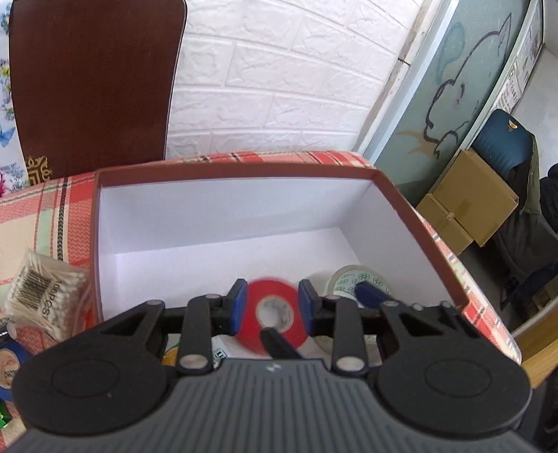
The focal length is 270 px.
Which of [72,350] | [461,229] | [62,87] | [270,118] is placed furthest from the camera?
[461,229]

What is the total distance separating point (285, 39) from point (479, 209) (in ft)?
3.51

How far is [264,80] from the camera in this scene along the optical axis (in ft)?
1.21

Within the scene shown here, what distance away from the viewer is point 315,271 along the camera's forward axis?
29.1 centimetres

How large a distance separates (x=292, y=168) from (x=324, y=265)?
126mm

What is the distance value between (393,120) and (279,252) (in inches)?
19.55

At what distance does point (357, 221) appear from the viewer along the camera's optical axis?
1.047ft

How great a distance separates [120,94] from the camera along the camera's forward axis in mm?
239

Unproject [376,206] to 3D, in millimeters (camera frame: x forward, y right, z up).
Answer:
(291, 112, 23)

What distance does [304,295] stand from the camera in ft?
0.40

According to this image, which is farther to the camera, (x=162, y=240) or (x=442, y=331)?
(x=162, y=240)

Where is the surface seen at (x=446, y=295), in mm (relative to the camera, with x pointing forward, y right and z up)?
(217, 164, -68)

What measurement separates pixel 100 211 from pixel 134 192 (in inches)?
1.25

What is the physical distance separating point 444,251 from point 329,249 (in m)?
0.26

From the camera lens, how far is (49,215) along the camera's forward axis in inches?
8.22

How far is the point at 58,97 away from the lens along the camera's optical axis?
0.19 meters

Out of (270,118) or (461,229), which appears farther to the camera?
(461,229)

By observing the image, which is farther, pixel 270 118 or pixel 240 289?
pixel 270 118

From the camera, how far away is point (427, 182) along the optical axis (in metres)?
1.20

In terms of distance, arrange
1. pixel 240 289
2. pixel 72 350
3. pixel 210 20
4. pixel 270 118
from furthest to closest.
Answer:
pixel 270 118, pixel 210 20, pixel 240 289, pixel 72 350

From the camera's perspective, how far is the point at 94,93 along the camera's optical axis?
0.22 m

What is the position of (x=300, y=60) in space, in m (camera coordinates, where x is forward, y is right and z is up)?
(0.369, 0.036, 0.269)

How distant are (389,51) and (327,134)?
24.3cm
